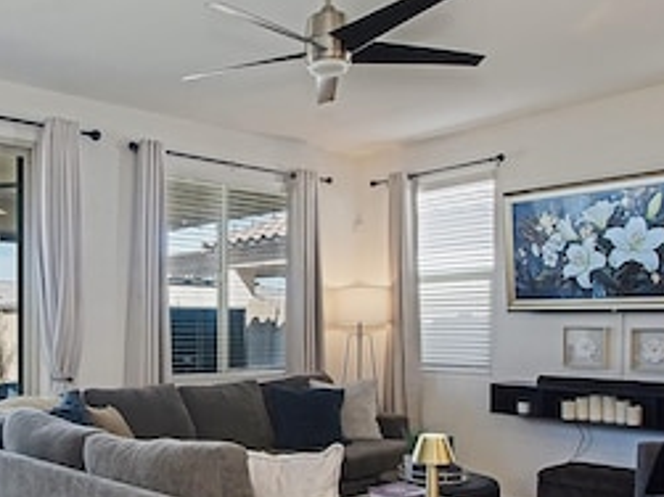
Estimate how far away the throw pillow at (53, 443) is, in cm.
306.8
